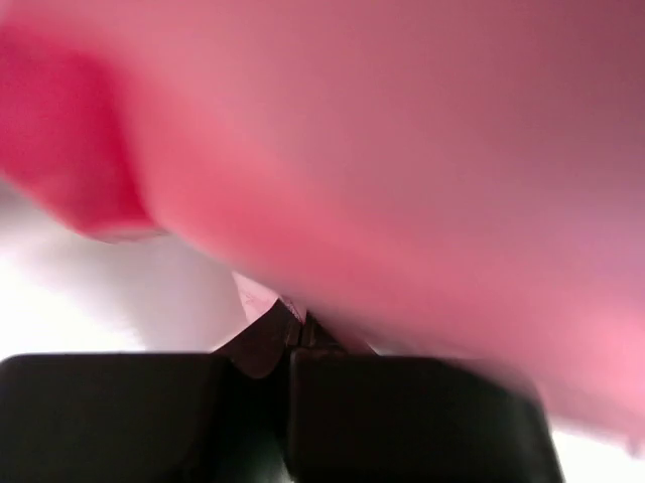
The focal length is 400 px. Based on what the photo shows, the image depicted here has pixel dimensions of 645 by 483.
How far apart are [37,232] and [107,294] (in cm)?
3.9

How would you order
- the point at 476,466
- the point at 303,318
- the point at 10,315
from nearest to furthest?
1. the point at 476,466
2. the point at 303,318
3. the point at 10,315

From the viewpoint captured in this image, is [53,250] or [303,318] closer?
[303,318]

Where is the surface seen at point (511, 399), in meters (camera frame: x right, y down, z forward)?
(0.015, 0.012, 0.031)

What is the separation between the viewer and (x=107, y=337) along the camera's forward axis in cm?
18.4

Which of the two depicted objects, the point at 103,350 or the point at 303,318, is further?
the point at 103,350

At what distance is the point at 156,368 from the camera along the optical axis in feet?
0.109

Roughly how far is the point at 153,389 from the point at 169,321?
184mm

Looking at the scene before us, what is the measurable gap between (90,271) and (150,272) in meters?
0.026

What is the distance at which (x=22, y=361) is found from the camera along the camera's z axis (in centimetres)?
3.4

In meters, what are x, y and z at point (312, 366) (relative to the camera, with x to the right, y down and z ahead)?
(-0.001, 0.010, 0.034)

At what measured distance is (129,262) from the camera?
0.607ft

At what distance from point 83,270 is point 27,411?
164 mm

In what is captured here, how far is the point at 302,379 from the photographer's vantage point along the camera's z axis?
33 millimetres

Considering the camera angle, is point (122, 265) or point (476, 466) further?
point (122, 265)

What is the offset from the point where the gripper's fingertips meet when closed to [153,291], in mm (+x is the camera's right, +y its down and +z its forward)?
(-77, 6, 45)

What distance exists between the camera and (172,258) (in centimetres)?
19.8

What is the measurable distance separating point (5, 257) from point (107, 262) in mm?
37

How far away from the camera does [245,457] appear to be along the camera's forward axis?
48 millimetres

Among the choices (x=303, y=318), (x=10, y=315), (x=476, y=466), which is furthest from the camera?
(x=10, y=315)

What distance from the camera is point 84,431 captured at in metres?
0.030

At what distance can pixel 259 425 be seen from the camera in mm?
52

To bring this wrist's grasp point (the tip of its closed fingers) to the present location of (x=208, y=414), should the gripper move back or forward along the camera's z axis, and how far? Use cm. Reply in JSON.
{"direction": "back", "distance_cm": 11.4}

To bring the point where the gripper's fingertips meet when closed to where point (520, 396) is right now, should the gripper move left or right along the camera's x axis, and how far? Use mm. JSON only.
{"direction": "right", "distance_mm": 22}

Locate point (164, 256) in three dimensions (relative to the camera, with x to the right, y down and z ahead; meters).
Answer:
(-0.078, 0.005, 0.195)

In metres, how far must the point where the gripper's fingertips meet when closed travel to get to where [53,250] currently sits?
0.108

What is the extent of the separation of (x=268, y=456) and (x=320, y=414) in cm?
3.6
